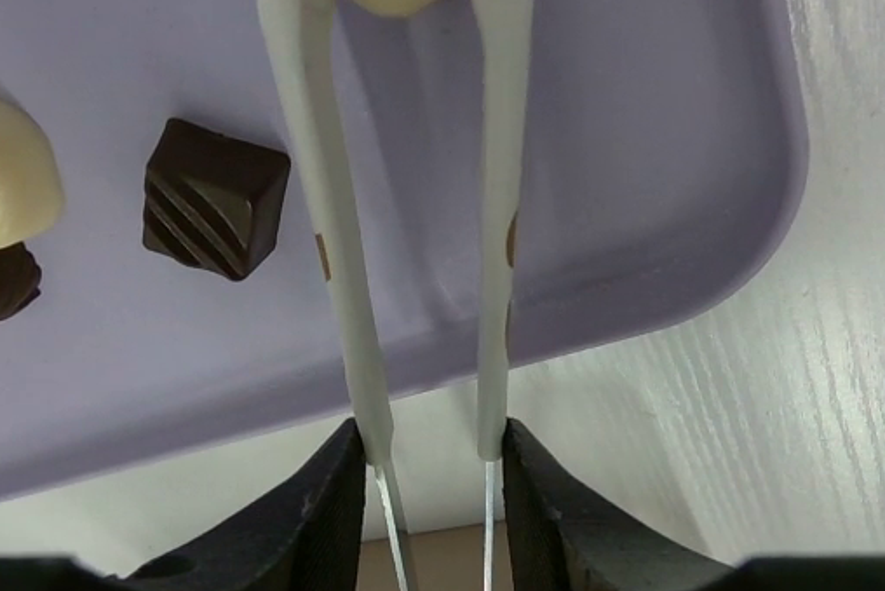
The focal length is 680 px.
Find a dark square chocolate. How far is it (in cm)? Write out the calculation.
Position in the image: (213, 185)
Edge pixels: (145, 180), (278, 223)
Size in the image = sqrt((278 - 145)^2 + (223 - 180)^2) = 140 px
True size ≈ 2.7 cm
Depth = focal length * true size / size in the image = 680 * 2.7 / 140 = 13.1 cm
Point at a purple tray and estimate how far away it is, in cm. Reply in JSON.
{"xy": [114, 25], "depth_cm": 12.8}
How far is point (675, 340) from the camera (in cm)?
16.4
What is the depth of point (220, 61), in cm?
13.0
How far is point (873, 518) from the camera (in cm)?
20.0
